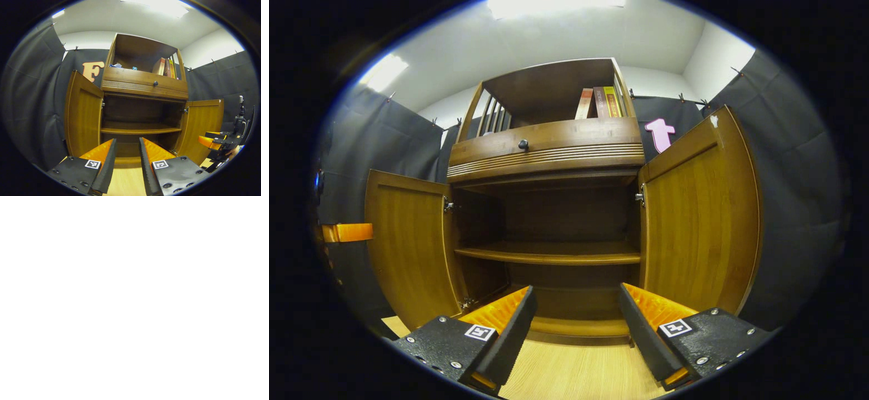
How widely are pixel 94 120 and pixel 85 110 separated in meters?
0.110

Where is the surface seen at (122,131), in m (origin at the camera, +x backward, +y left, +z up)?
(-0.481, 0.047, -0.223)

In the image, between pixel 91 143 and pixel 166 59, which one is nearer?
pixel 91 143

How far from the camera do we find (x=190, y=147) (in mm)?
381

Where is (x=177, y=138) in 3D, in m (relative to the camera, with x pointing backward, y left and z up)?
(-0.536, -0.370, -0.350)

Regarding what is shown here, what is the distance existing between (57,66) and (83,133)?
1104 mm

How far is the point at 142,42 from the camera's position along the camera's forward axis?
0.605 m

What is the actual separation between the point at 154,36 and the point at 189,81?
1.299 meters

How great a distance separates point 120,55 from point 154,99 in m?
0.680

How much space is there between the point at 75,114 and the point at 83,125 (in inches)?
2.68

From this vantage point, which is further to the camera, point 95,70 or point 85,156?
point 95,70

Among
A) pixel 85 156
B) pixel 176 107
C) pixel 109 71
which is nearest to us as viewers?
pixel 85 156

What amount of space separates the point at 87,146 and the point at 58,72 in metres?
1.096

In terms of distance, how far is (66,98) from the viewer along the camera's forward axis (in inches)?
6.21

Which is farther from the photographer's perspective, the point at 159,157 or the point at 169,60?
the point at 169,60

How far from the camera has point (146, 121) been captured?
851mm

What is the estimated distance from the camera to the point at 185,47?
146.5 centimetres

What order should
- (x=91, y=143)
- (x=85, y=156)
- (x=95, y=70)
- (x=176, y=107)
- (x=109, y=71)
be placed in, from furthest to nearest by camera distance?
(x=95, y=70) → (x=176, y=107) → (x=109, y=71) → (x=91, y=143) → (x=85, y=156)

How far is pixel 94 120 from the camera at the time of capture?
34.8cm

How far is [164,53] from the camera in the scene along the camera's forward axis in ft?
2.327

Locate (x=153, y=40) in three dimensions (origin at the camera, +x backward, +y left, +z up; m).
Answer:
(-0.559, -0.199, 0.547)

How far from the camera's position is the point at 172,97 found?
1.617 ft

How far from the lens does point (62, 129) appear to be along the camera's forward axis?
730 millimetres
